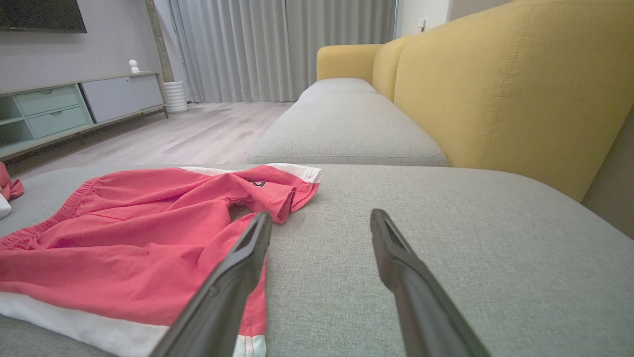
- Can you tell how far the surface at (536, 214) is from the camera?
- 30.6 centimetres.
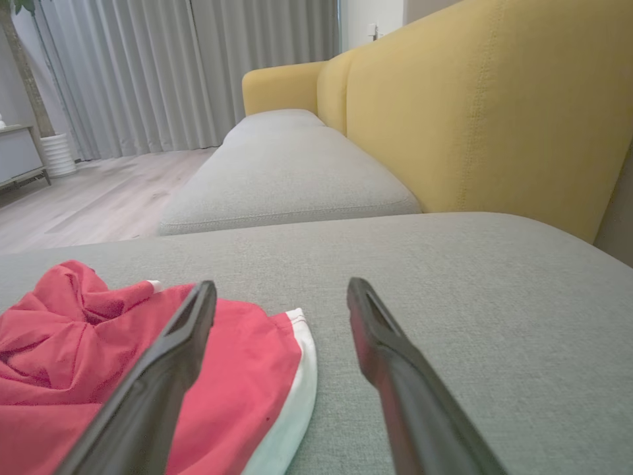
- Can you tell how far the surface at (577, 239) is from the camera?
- 42.6 centimetres.
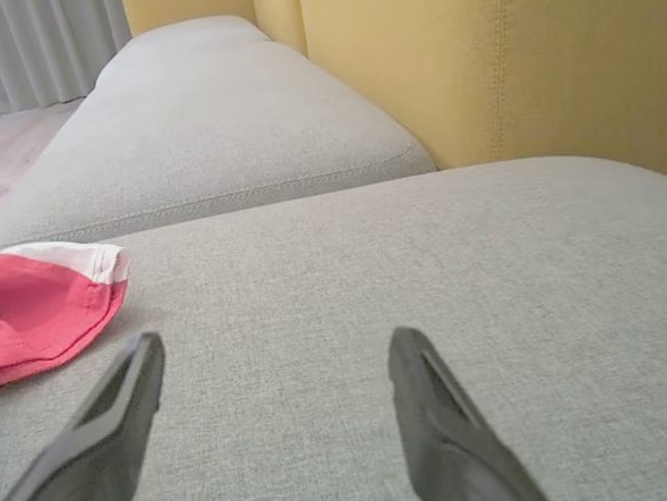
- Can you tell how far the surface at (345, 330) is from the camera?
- 28.7 centimetres.
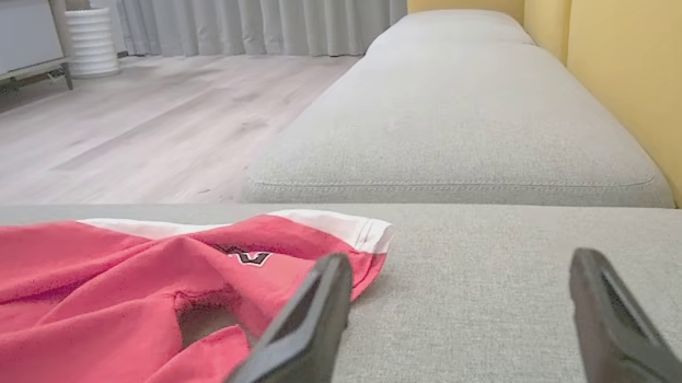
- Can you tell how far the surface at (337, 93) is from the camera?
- 102.7 centimetres.
